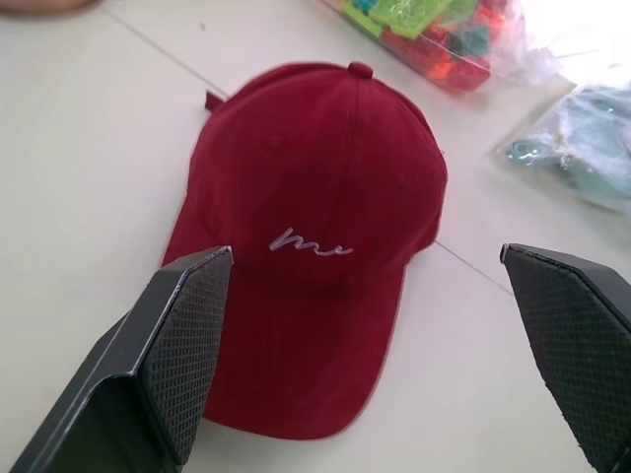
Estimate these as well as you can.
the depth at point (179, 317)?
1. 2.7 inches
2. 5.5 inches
1.
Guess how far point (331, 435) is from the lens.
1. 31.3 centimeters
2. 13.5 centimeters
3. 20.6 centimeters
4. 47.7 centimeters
3.
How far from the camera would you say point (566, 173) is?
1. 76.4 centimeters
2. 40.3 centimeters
2.
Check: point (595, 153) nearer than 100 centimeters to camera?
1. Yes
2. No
1.
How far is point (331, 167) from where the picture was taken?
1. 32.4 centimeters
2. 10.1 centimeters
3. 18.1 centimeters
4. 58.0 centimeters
3.
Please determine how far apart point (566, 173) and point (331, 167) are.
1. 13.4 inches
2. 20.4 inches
1.
